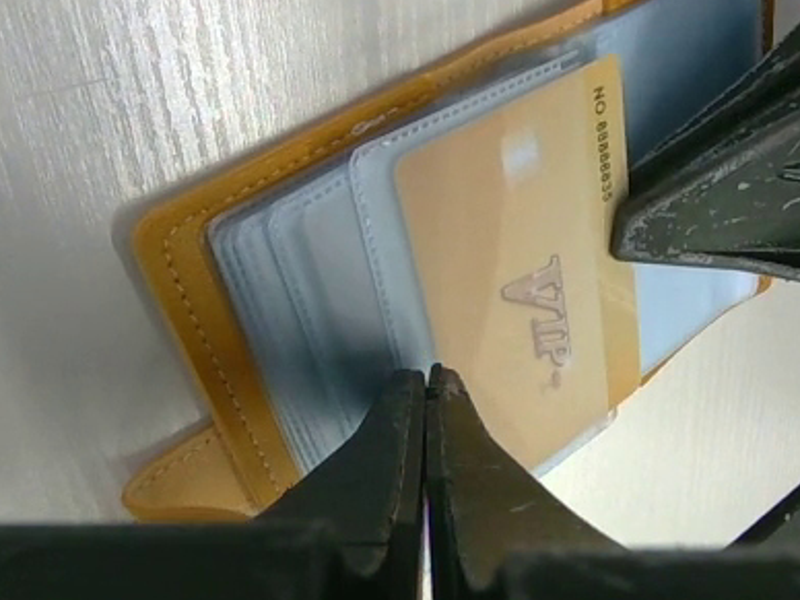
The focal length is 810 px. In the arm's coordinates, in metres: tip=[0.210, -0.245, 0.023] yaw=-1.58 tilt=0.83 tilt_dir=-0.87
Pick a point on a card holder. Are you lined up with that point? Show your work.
Card holder: at (192, 285)
Going straight down, the gripper lands at: (383, 364)
Offset right in the image ≈ -0.037 m
Offset up in the image ≈ 0.027 m
Image right, in the arm's axes = (cos(yaw), sin(yaw)) = (cos(-1.58), sin(-1.58)) = (-0.009, -1.000)
Image up, in the arm's axes = (-sin(yaw), cos(yaw)) = (1.000, -0.009)
Move = offset right · image right + offset up · image up = -0.037 · (-0.009, -1.000) + 0.027 · (1.000, -0.009) = (0.027, 0.037) m
Target = tip + move = (0.210, -0.245) + (0.027, 0.037) = (0.237, -0.208) m
Length of the move = √(0.027² + 0.037²) = 0.046 m
Lined up (within 0.02 m)? 0.046 ≥ 0.02, so no
